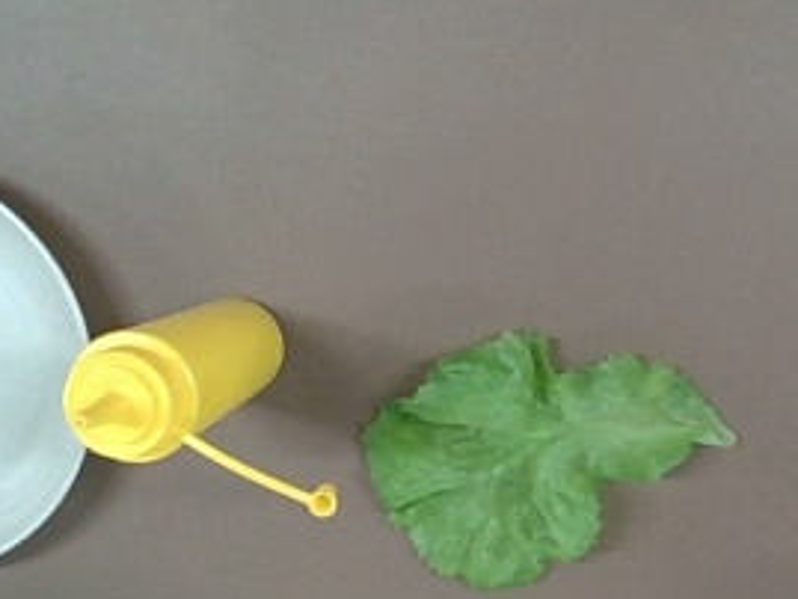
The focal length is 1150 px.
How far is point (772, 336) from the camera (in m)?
0.53
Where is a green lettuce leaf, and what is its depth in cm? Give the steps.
Position in the image: (487, 464)
Endpoints: (409, 536), (643, 359)
Span in pixels = √((643 - 409)² + (536 - 359)²) = 293 px
Actual span ≈ 13.9 cm
Distance from the camera = focal length · actual span / span in pixels = 1150 · 13.9 / 293 = 54.6 cm
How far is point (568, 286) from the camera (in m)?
0.53
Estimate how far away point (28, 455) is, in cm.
54.5
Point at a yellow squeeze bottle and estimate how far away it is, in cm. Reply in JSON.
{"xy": [152, 384], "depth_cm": 39.2}
